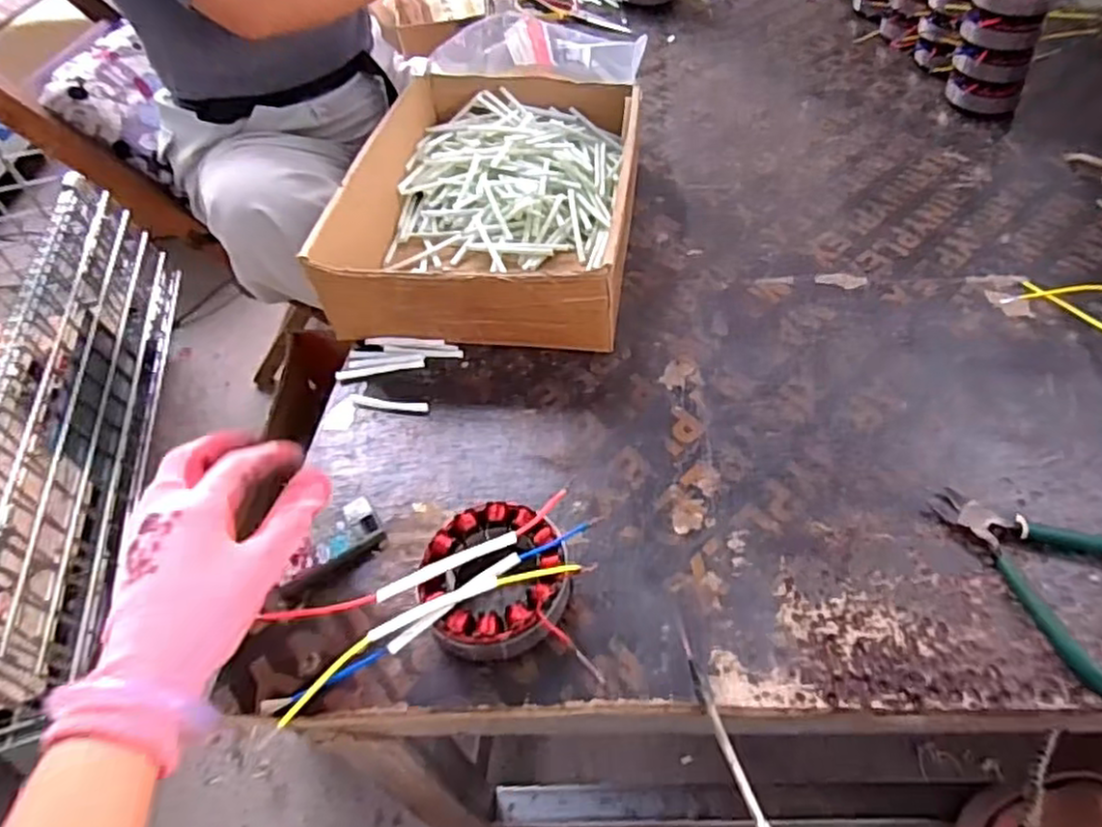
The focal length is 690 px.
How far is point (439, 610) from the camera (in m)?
0.387
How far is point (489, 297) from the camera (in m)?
0.619
